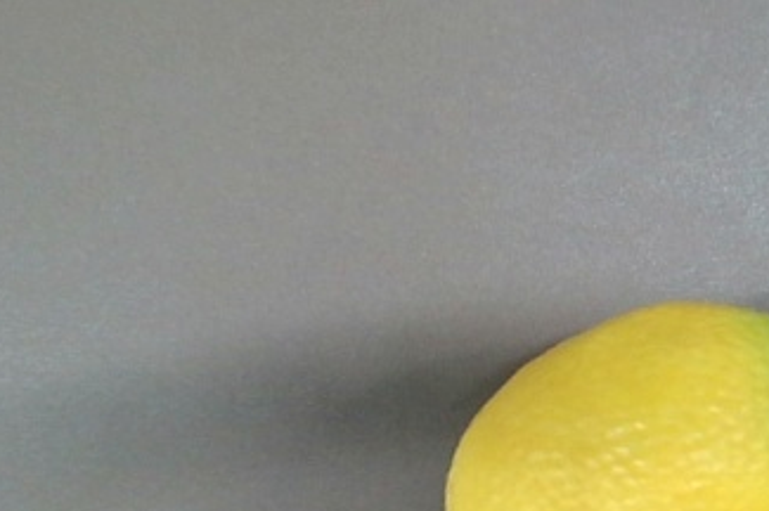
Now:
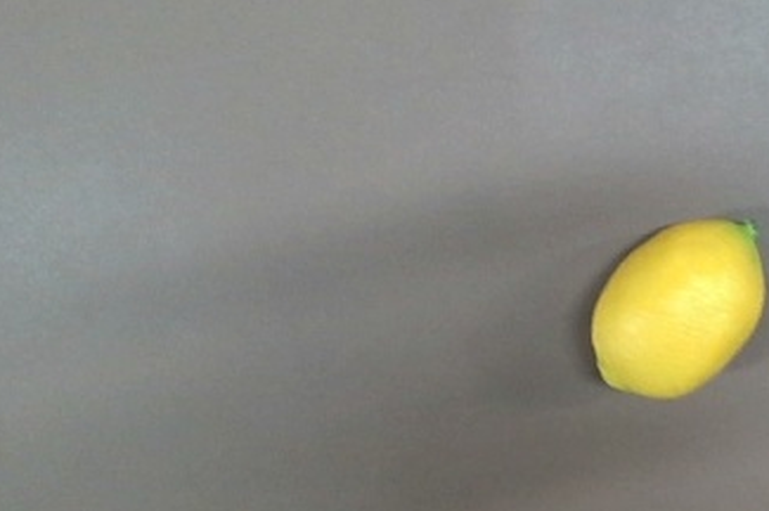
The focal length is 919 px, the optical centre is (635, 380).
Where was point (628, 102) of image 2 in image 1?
[619, 80]
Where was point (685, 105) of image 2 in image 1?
[729, 88]
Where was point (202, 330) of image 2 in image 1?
out of view
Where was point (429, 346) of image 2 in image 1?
out of view
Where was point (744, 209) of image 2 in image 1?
out of view
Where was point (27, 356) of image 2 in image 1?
out of view
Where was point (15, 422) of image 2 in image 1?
out of view
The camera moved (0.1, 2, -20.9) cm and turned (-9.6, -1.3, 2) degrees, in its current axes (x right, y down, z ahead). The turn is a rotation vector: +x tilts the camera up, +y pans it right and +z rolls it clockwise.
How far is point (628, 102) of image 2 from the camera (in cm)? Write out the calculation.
In image 1: (619, 80)
Lens distortion: small
Corrected for the turn = (619, 80) rotated by (9.6, 1.3, -2) degrees = (625, -101)
Disparity in y = -101 - 102 = -203 px
Pixels from centre = -101 - 380 = -481 px
Depth = (focal length · move down - pixels from centre · move ahead) / disparity = (919 · 2 - (-481) · (-20.9)) / (-203) = (1838 - 10052.9) / (-203) = -8214.9 / (-203) = 40.5 cm
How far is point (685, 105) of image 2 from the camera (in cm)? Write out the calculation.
In image 1: (729, 88)
Lens distortion: small
Corrected for the turn = (729, 88) rotated by (9.6, 1.3, -2) degrees = (744, -98)
Disparity in y = -98 - 105 = -203 px
Pixels from centre = -98 - 380 = -478 px
Depth = (focal length · move down - pixels from centre · move ahead) / disparity = (919 · 2 - (-478) · (-20.9)) / (-203) = (1838 - 9990.2) / (-203) = -8152.2 / (-203) = 40.2 cm
